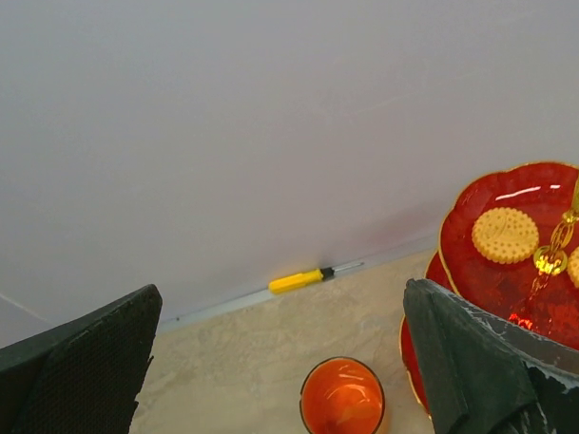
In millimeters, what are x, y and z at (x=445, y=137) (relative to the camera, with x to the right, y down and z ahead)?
(185, -95, 475)

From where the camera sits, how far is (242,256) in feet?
1.864

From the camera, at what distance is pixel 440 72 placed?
411 mm

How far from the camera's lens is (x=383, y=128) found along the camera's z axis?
0.451 meters

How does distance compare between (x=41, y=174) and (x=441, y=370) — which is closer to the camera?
(x=441, y=370)

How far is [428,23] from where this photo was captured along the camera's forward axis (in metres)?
0.373

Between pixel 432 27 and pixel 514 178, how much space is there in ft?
0.541

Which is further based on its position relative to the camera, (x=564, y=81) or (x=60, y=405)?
(x=564, y=81)

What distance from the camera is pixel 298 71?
1.269 ft

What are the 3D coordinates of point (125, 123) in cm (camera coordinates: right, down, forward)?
(-15.5, -8.9, 39.6)

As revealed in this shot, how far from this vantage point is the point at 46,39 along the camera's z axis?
13.10 inches

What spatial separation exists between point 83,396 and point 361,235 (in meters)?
0.506

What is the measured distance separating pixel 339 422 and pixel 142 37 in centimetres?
43.8

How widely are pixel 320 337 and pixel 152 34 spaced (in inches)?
15.70

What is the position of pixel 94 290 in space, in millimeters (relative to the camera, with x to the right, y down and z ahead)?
(-265, 100, 568)

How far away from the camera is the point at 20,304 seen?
1.844ft

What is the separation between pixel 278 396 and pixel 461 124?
1.302ft

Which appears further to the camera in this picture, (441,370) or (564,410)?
(441,370)

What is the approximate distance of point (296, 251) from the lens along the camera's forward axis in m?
0.578

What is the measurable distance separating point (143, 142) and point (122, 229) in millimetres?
130

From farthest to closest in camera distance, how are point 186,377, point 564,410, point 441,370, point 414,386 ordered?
point 186,377 > point 414,386 > point 441,370 > point 564,410

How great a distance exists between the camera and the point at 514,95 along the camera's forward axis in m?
0.447

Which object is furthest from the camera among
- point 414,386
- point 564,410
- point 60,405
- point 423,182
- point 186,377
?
point 186,377
